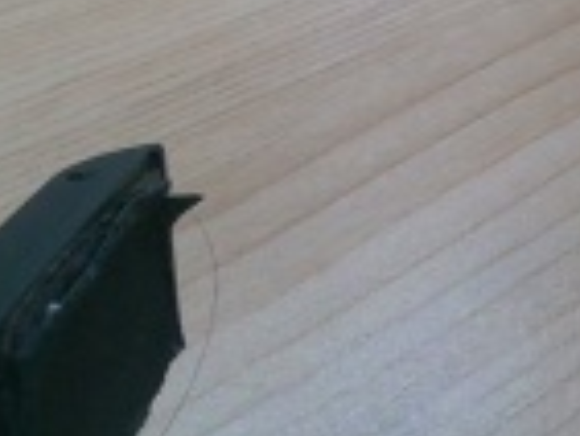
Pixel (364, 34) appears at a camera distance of 196 mm.
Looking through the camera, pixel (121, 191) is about 89 mm away.
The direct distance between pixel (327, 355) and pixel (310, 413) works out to 10 mm.
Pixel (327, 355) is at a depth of 160 mm.
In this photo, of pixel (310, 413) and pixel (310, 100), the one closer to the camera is pixel (310, 413).
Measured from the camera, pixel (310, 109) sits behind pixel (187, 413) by 29 mm.
